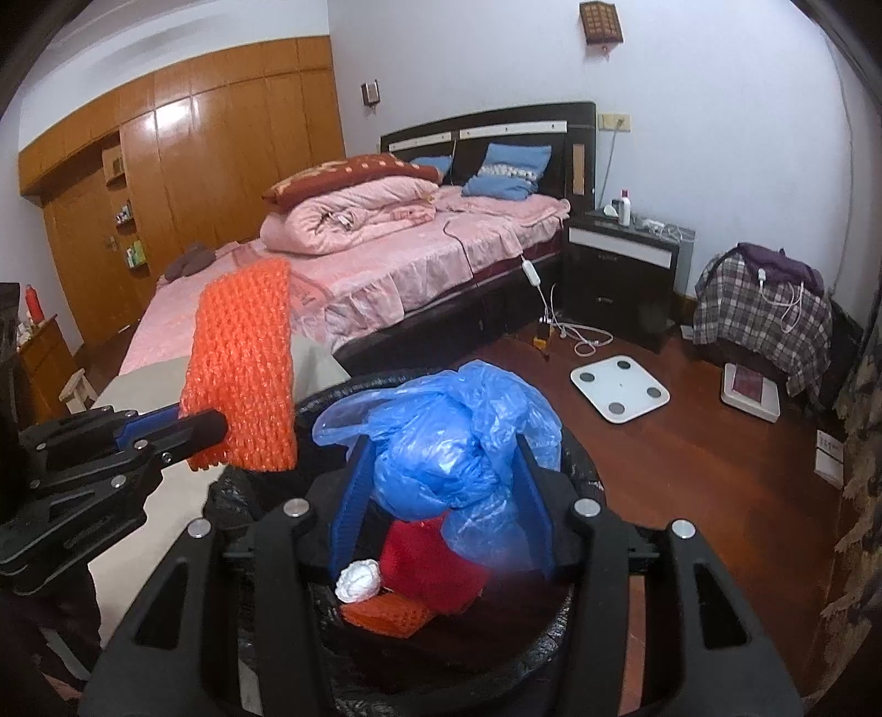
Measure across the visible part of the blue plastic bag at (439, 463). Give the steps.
Actual span ≈ 6.7 cm
Endpoints: (406, 520), (497, 367)
Span in the image = sqrt((497 - 406)^2 + (520 - 367)^2) = 178 px
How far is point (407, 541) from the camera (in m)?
0.308
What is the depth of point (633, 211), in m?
1.279
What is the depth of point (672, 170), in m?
1.029
